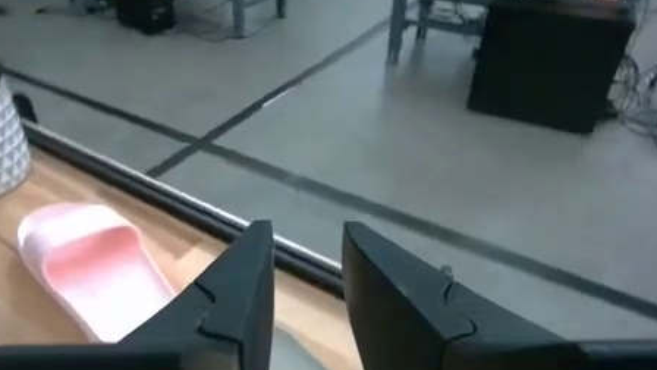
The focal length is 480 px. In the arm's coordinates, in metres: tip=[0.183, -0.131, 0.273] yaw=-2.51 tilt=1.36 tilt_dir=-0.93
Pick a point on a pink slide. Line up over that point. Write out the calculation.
Pink slide: pixel (85, 257)
Going straight down, the gripper lands: below the image
Error right in the image ~ -0.195 m
Error up in the image ~ 0.244 m
Image right, in the arm's axes = (cos(yaw), sin(yaw)) = (cos(-2.51), sin(-2.51)) = (-0.807, -0.590)
Image up, in the arm's axes = (-sin(yaw), cos(yaw)) = (0.590, -0.807)
Move = error right * image right + error up * image up = -0.195 * (-0.807, -0.590) + 0.244 * (0.590, -0.807) = (0.301, -0.082) m
New position = tip + move = (0.183, -0.131) + (0.301, -0.082) = (0.484, -0.213) m
Distance to move = sqrt(0.301**2 + (-0.082)**2) = 0.312 m
Lined up already (within 0.02 m)? 0.312 >= 0.02, so no
